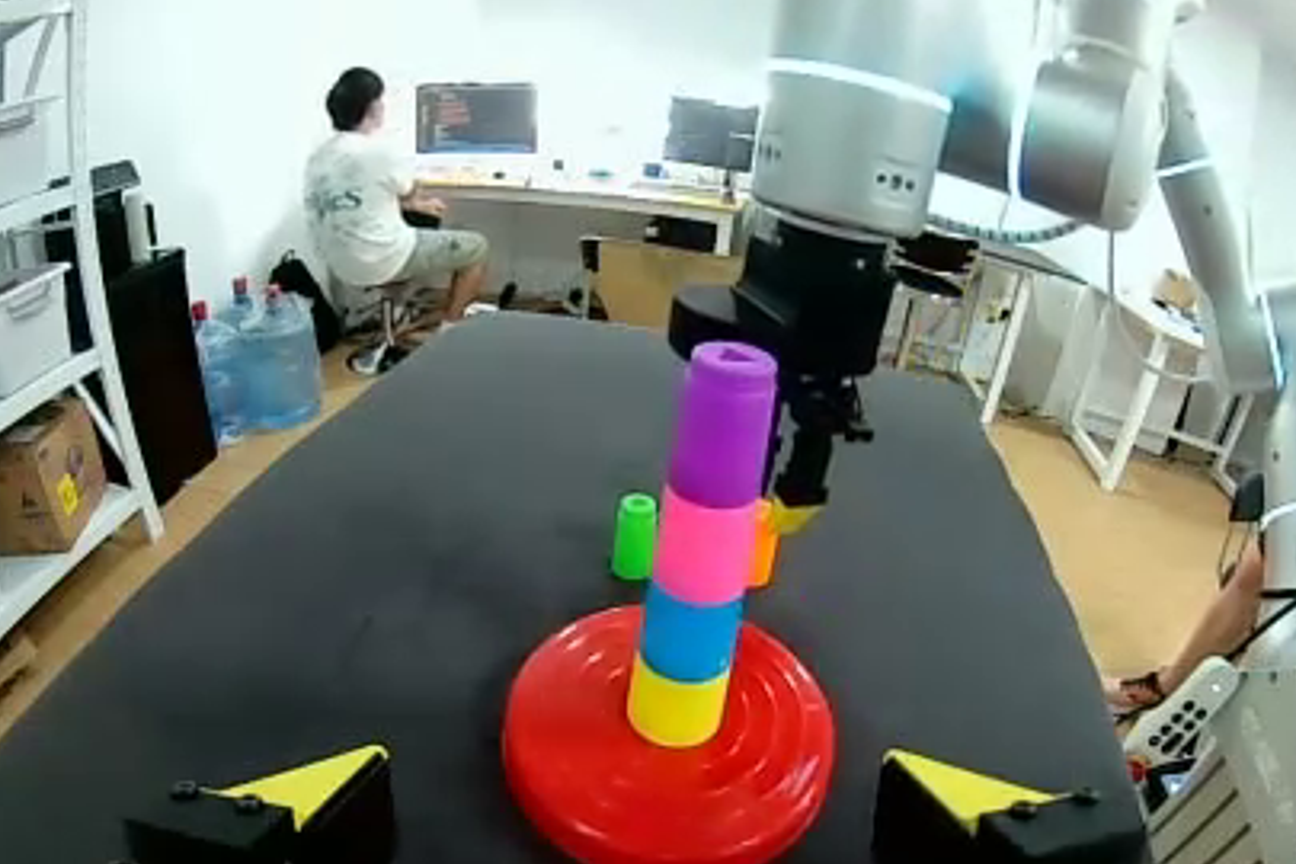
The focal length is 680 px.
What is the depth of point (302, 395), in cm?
197.1
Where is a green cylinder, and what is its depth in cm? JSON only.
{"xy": [635, 513], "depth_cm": 42.9}
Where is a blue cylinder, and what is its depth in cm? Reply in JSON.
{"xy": [689, 641], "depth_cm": 27.8}
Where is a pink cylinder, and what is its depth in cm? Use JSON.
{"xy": [705, 545], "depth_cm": 25.5}
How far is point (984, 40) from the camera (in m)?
0.247
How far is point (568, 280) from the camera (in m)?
3.101
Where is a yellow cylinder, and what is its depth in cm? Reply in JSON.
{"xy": [676, 715], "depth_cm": 30.0}
